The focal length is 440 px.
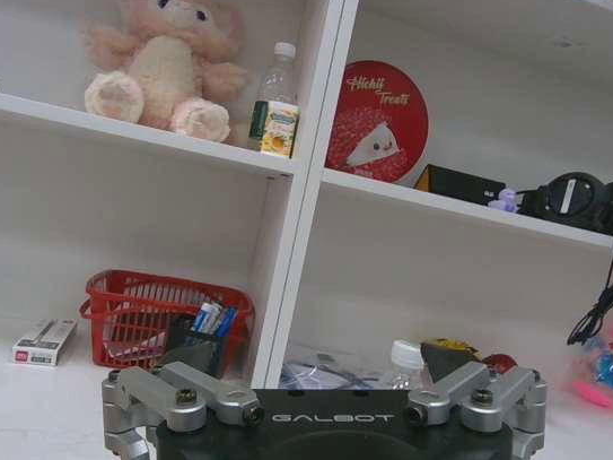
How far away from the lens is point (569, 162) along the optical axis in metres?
0.959

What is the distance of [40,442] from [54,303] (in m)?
0.378

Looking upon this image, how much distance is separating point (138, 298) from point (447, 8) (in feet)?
2.246

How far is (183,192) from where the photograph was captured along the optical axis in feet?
2.587

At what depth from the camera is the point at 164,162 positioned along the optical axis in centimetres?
77.7

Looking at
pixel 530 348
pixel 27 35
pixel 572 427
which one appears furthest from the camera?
pixel 530 348

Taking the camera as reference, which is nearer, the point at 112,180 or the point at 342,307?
the point at 112,180

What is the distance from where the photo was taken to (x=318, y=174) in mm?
598

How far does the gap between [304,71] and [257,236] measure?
304mm

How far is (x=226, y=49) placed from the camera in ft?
2.350

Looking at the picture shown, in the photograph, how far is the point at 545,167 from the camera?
94.8cm

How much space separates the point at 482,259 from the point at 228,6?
0.687 meters

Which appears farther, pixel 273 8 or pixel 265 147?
pixel 273 8

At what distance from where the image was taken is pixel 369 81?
0.770 meters

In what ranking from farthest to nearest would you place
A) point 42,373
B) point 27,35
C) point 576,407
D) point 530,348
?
1. point 530,348
2. point 576,407
3. point 27,35
4. point 42,373

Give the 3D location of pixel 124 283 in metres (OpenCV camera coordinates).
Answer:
(-0.319, 0.093, 0.763)

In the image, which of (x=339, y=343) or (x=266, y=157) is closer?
(x=266, y=157)

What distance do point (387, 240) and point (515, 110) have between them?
37.6 centimetres

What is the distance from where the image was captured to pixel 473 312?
94.3cm

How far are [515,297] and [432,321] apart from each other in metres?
0.198

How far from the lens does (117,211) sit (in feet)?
2.515

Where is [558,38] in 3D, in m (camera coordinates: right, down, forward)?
(0.438, -0.332, 0.789)

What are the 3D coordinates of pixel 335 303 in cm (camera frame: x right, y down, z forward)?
(5.8, 14.6, 87.6)
